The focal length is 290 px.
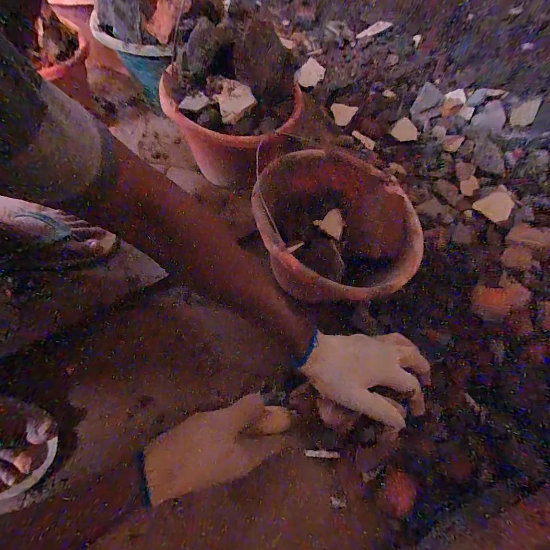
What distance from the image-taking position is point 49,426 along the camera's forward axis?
39.6 centimetres

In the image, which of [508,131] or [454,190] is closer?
[454,190]

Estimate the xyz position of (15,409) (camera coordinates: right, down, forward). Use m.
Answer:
(-0.354, 0.183, 0.392)

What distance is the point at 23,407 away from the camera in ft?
1.303

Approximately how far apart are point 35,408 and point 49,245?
24.3 cm

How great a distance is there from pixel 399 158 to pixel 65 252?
656mm

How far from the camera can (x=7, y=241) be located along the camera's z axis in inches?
17.20

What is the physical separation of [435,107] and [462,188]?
0.807 ft

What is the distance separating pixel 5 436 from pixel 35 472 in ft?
0.198

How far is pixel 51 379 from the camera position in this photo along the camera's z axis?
16.81 inches

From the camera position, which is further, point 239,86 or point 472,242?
point 472,242

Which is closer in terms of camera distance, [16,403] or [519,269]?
[16,403]

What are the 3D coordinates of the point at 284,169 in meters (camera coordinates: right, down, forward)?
(0.016, -0.174, 0.476)

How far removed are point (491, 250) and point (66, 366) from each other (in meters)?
0.706

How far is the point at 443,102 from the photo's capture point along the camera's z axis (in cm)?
66.0

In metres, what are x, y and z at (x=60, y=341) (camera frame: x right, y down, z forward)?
(-0.336, 0.104, 0.452)

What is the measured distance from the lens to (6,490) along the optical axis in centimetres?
35.7

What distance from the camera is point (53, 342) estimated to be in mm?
448

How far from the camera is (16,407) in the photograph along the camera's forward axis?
39.4cm

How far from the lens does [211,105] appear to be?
44.5 cm

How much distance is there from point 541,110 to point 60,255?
1.033m

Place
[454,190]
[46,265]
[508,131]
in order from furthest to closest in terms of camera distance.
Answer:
[508,131], [454,190], [46,265]

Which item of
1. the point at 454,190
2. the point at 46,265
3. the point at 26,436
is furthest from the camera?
the point at 454,190
